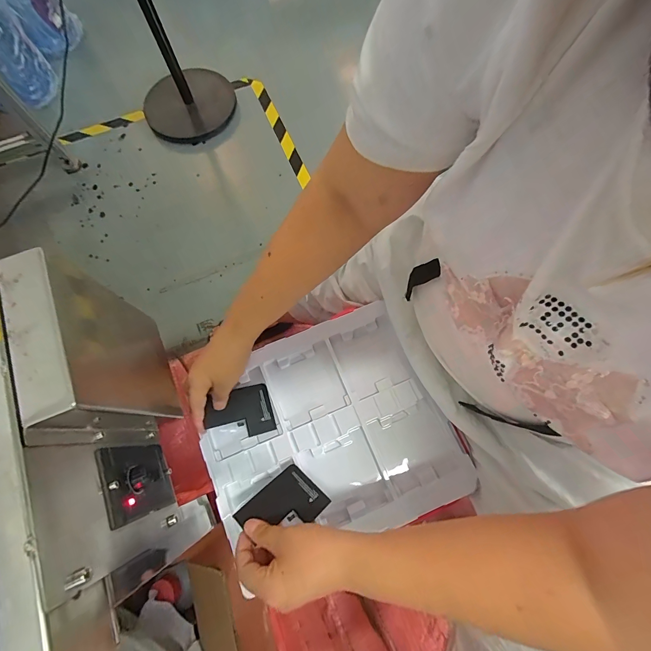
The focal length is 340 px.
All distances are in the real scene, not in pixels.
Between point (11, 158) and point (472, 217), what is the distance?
1.422 m

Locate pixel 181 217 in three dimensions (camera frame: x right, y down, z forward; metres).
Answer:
(-0.490, -0.366, 1.152)

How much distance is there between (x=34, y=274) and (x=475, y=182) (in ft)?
0.976

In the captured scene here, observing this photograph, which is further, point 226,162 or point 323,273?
point 226,162

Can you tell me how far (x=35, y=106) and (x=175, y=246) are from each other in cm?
82.6

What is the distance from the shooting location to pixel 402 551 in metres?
0.275

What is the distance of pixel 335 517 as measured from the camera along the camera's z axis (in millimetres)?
435

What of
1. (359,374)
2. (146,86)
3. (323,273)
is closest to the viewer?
(323,273)

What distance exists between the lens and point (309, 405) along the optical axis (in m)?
0.473

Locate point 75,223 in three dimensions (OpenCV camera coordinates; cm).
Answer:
(-83.5, -34.0, 113.4)

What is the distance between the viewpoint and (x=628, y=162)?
15.0 centimetres

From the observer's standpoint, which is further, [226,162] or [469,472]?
[226,162]

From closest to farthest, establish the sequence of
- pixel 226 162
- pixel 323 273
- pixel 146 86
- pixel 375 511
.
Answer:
pixel 323 273 < pixel 375 511 < pixel 226 162 < pixel 146 86

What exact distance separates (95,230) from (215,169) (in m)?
0.449

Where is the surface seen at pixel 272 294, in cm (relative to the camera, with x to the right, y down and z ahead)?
(-5.6, -3.3, 36.2)

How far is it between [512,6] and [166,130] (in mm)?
1423

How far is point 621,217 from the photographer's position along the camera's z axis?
6.45 inches

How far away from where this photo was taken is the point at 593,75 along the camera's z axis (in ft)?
0.471

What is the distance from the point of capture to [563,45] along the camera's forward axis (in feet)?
0.450

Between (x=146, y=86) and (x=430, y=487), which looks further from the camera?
(x=146, y=86)

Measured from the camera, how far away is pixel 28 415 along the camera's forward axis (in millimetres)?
207

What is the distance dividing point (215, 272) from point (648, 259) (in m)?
1.054

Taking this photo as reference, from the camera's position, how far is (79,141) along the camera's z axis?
1.225 m
